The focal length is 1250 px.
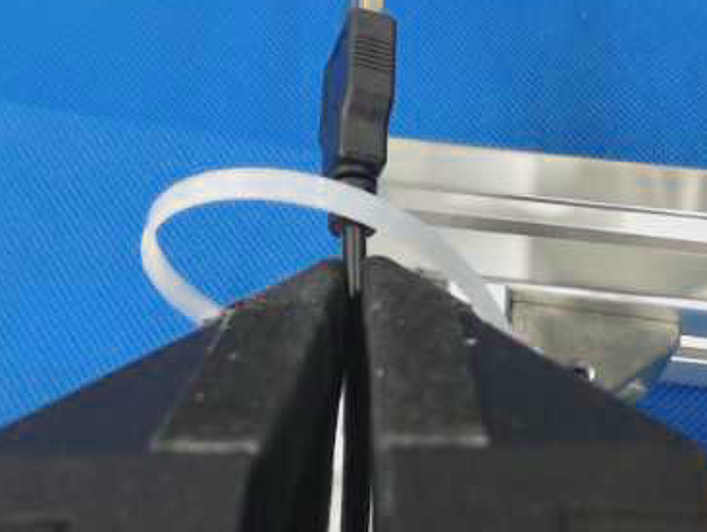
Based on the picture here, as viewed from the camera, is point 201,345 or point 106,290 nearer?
point 201,345

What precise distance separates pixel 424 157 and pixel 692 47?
0.083 meters

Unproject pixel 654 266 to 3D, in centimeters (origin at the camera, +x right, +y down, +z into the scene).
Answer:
(4.8, 0.0, 19.9)

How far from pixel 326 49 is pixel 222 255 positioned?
5.4cm

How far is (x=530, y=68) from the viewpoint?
0.844ft

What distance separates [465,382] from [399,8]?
0.178m

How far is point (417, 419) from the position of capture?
9.0cm

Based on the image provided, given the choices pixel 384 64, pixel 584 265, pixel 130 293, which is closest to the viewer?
pixel 384 64

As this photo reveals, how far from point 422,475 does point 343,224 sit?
87mm

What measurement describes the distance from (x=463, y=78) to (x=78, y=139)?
78mm

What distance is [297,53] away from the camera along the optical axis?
26.0 centimetres

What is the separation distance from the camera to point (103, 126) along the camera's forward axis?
24.9 cm

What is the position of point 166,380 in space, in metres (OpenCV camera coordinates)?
(-0.015, 0.009, 0.100)

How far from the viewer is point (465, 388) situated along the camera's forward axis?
0.097 m

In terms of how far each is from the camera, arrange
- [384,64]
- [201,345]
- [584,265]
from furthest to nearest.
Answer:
[584,265]
[384,64]
[201,345]

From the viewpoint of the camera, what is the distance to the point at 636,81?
255 mm

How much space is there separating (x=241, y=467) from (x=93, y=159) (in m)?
0.174

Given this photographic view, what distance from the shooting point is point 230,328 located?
4.63 inches

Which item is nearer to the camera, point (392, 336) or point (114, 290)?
point (392, 336)

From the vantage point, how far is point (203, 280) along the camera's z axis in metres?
0.231

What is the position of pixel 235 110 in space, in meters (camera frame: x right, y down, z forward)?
(-0.024, -0.031, 0.252)

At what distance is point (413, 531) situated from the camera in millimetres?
75

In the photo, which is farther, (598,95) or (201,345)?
(598,95)
